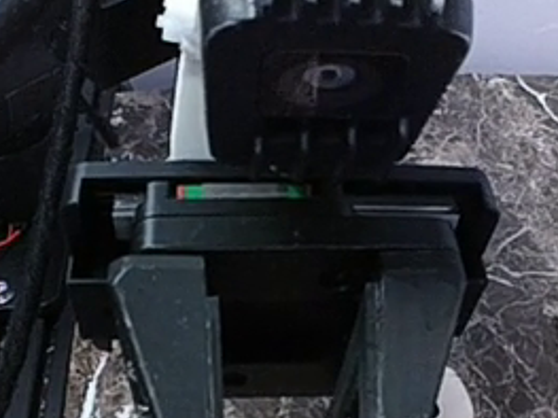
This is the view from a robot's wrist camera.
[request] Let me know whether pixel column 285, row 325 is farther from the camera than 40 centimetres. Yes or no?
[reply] No.
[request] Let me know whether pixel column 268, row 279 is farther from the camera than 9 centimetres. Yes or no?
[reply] Yes.
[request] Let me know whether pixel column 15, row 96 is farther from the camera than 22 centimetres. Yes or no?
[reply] Yes.
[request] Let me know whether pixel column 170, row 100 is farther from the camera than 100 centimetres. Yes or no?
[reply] No.
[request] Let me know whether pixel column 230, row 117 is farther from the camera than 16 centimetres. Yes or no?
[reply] No.
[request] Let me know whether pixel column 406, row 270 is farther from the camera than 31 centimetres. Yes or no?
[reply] No.
